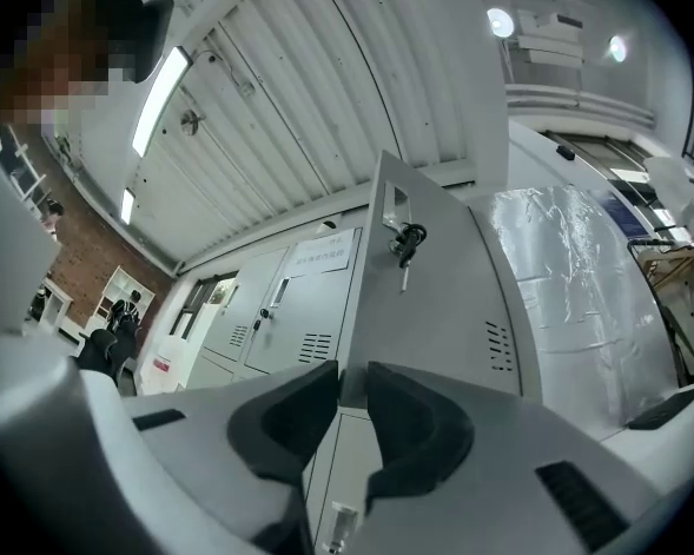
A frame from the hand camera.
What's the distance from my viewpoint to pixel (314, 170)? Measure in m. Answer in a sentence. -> The camera sees pixel (314, 170) at a depth of 1.448 m.
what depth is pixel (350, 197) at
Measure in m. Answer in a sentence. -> Pixel (350, 197) lies at roughly 1.442 m from the camera.
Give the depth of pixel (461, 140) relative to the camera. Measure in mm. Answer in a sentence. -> Relative to the camera, pixel (461, 140) sits at a depth of 1003 mm.
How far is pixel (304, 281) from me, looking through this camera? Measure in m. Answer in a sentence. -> Pixel (304, 281) has a depth from the camera of 0.483 m.
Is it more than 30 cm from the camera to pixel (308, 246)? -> Yes.
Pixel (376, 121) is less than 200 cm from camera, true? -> Yes.
